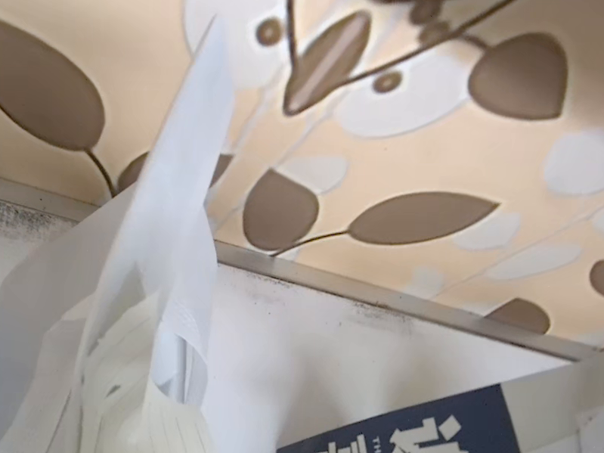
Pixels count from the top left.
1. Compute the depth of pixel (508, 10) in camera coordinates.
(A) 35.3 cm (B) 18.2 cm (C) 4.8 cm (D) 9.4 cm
A
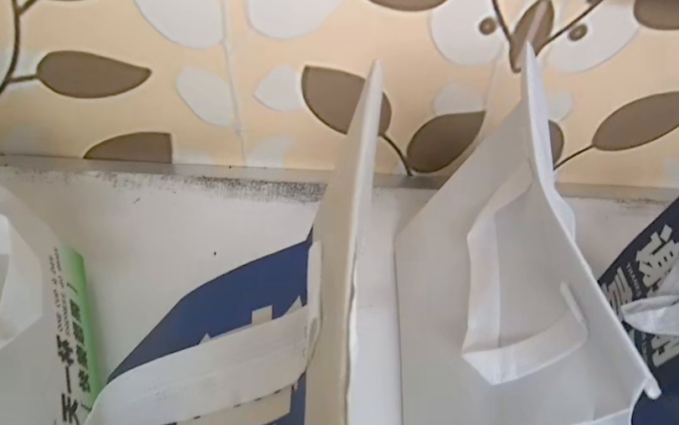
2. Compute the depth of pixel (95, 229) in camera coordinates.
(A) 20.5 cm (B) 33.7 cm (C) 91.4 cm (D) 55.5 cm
D
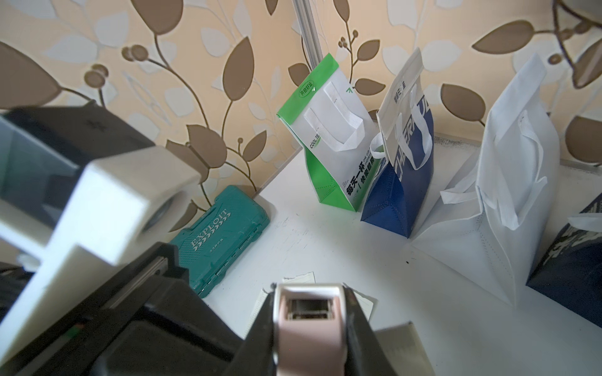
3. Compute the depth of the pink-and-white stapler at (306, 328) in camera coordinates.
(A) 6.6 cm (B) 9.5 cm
A
